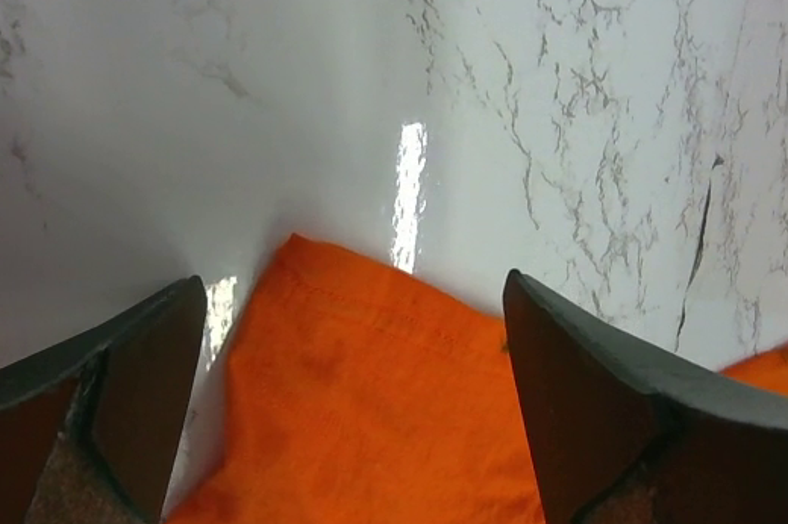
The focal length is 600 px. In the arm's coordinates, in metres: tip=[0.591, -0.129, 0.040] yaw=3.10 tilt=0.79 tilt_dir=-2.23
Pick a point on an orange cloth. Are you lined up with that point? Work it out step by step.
Orange cloth: at (376, 456)
Where the gripper would land, going straight down: (314, 260)
Offset right in the picture ≈ 0.022 m
Offset up in the picture ≈ -0.074 m
Picture right, in the arm's axes = (cos(yaw), sin(yaw)) = (cos(3.10), sin(3.10)) = (-0.999, 0.042)
Picture up, in the arm's axes = (-sin(yaw), cos(yaw)) = (-0.042, -0.999)
Move = offset right * picture right + offset up * picture up = 0.022 * (-0.999, 0.042) + (-0.074) * (-0.042, -0.999) = (-0.019, 0.075) m
Target = tip + move = (0.591, -0.129) + (-0.019, 0.075) = (0.572, -0.054) m
Distance to move = sqrt((-0.019)^2 + 0.075^2) = 0.077 m
Lined up (within 0.02 m)? 0.077 >= 0.02, so no
